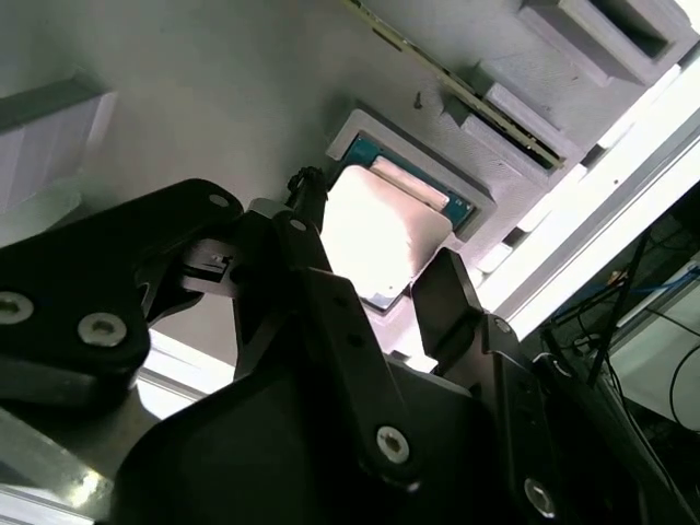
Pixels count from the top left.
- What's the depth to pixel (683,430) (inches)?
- 53.9 in
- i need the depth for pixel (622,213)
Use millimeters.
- 165 mm
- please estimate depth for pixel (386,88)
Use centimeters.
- 13.8 cm
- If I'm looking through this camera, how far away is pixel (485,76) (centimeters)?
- 13.4 cm
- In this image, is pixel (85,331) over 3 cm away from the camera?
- Yes
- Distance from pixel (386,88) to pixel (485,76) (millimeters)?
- 31 mm
